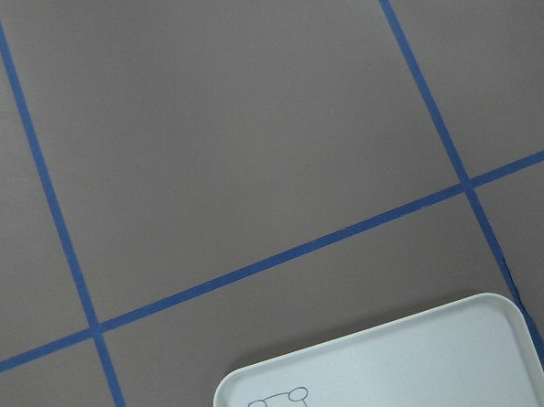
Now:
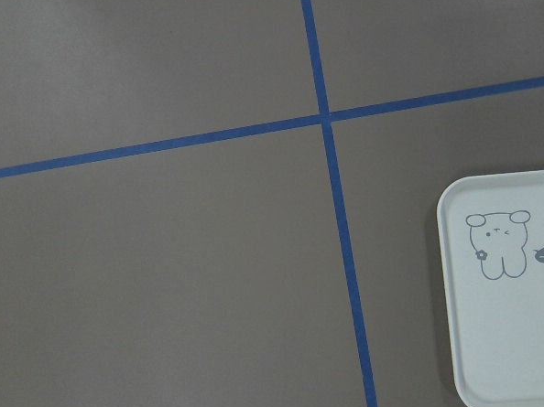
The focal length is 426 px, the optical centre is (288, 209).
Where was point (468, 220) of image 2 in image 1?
out of view
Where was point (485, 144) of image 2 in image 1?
[254, 327]
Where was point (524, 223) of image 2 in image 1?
[303, 400]
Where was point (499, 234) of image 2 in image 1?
out of view
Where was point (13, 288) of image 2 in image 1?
out of view
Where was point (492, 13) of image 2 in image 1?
[239, 194]
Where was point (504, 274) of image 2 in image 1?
out of view
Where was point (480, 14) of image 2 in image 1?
[228, 197]
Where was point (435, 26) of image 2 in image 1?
[187, 217]
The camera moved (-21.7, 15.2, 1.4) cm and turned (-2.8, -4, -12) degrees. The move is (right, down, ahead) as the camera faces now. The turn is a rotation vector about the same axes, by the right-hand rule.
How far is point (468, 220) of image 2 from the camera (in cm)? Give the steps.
Same point in image 1: out of view, so can't triangulate
Depth ≈ 40.8 cm
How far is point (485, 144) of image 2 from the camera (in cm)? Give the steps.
Same point in image 1: (254, 327)
Lens distortion: small
Corrected for the turn = (254, 327) rotated by (2.8, 4, 12) degrees = (263, 298)
Shift in x = 263 - 485 = -222 px
Pixels from centre = 263 - 288 = -25 px
Depth = (focal length · move right - pixels from centre · move ahead) / shift = (426 · (-21.7) - (-25) · 1.4) / (-222) = (-9244.2 - (-35)) / (-222) = -9209.2 / (-222) = 41.5 cm
